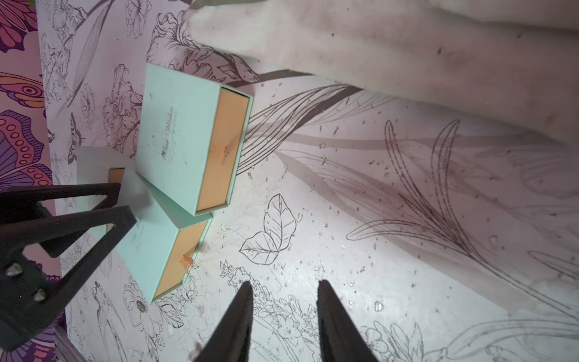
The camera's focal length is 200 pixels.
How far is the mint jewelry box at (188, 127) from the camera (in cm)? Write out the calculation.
Actual size ≈ 9.0 cm
Edges: (173, 200), (200, 78)
Size in pixels = √((200 − 173)² + (200 − 78)²) = 125 px
Depth = focal length × actual size ÷ size in pixels = 200 × 9.0 ÷ 125 = 14.4 cm
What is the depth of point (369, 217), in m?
0.127
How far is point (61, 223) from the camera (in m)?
0.132
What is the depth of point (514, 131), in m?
0.093
